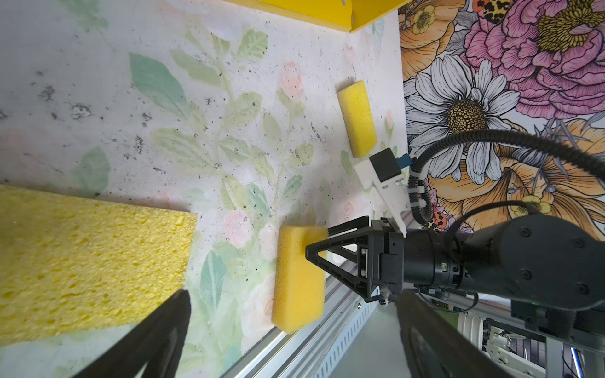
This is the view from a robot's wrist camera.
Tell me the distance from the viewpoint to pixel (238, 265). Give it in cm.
22.5
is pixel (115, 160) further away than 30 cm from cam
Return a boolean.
False
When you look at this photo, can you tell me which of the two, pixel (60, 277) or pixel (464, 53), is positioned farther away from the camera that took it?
pixel (464, 53)
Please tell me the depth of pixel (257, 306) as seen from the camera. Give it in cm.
24.2
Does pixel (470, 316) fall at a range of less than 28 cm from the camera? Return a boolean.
False
